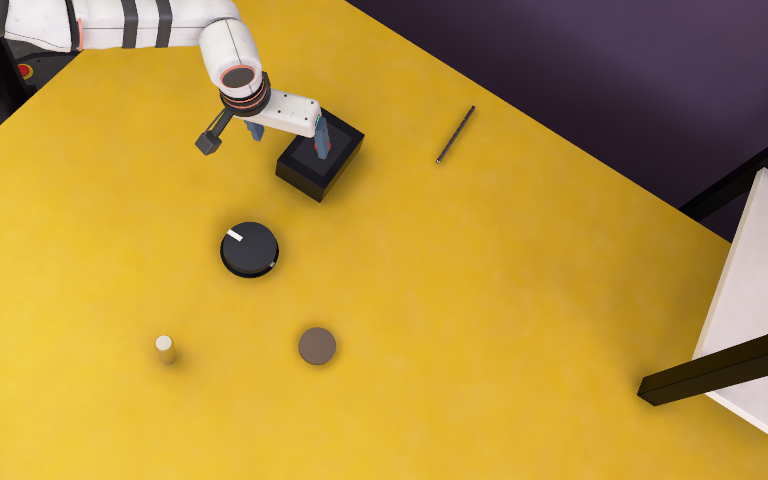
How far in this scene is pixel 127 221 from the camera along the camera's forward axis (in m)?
1.015

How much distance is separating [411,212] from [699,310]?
0.544 metres

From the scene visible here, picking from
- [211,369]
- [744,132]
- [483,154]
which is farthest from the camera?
[744,132]

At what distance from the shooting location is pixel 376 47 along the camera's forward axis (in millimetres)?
1248

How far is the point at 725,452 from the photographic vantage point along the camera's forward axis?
1.084 m

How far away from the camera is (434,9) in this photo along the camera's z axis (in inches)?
62.43

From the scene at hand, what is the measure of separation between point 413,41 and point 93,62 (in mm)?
848

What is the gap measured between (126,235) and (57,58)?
0.984 m

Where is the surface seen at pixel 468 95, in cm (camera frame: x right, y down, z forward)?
(15.9, -27.3, 125.2)

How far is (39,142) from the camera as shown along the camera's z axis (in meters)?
1.032

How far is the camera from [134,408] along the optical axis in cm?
91.5

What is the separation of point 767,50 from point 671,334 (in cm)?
57.3

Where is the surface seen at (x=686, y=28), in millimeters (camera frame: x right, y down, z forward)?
(590, -412, 1295)

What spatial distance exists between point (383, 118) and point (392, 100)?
4.4 cm

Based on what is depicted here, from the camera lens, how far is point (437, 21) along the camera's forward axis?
5.284 feet

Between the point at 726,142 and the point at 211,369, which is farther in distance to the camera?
the point at 726,142

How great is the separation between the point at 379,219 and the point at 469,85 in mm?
345

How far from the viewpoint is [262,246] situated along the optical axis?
102.1 cm

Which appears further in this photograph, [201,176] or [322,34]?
[322,34]

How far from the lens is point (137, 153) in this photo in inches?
41.77

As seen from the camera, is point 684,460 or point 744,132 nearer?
point 684,460

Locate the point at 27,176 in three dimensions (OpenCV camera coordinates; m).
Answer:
(-0.541, -0.096, 1.008)

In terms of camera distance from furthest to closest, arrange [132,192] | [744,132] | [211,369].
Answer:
[744,132], [132,192], [211,369]
